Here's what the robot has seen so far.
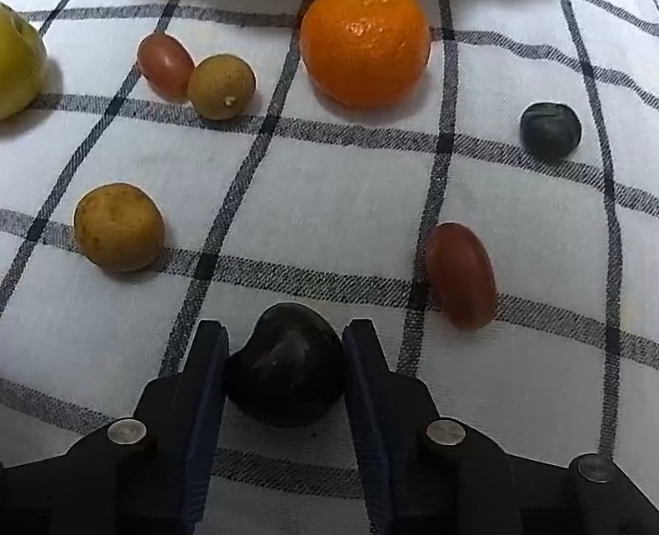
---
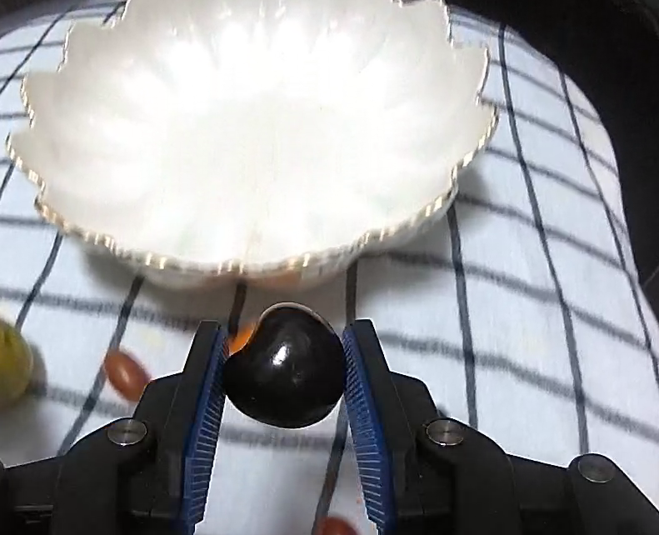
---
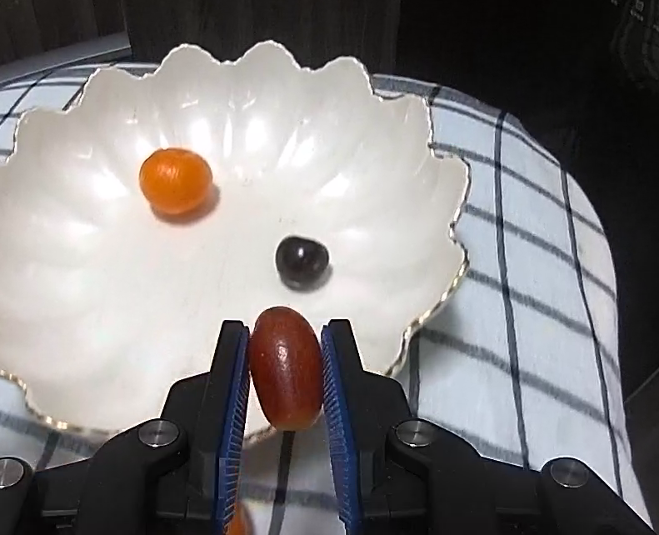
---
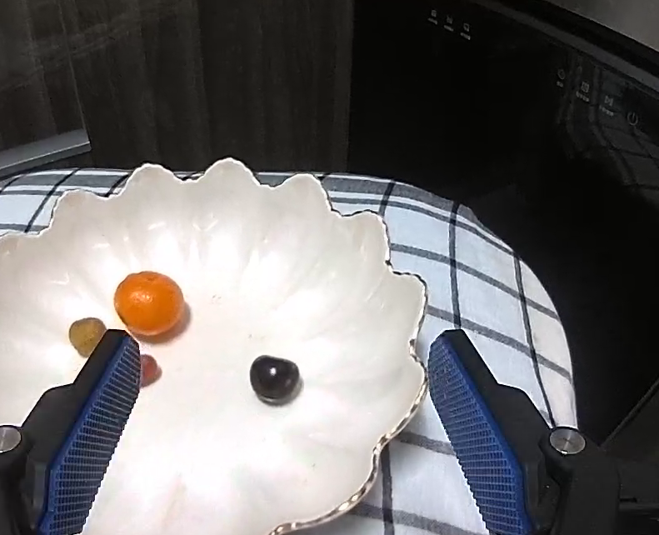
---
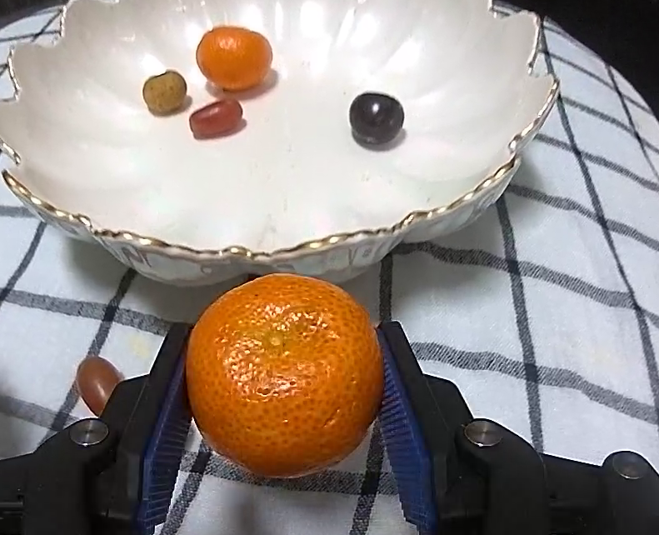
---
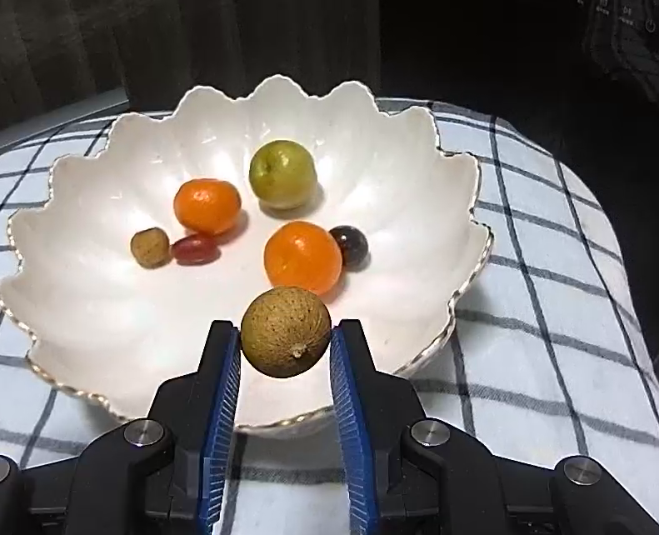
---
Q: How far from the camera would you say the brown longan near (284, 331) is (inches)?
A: 4.6
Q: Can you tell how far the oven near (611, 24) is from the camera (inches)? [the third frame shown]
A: 15.0
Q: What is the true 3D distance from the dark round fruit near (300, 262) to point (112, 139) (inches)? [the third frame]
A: 6.7
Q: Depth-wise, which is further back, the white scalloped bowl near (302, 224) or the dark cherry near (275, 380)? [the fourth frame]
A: white scalloped bowl
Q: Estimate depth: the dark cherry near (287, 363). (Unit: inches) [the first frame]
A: 4.3
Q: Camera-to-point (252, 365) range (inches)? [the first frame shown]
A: 4.4
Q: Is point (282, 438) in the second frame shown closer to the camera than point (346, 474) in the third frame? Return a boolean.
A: False
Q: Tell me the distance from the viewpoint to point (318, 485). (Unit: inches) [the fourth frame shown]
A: 9.7
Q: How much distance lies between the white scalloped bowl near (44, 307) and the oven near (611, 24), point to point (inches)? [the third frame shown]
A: 19.8
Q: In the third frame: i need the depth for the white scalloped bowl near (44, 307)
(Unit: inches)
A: 10.2
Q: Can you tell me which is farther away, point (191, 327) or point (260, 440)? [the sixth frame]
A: point (191, 327)
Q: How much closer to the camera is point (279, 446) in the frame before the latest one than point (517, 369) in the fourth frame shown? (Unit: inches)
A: 9.0
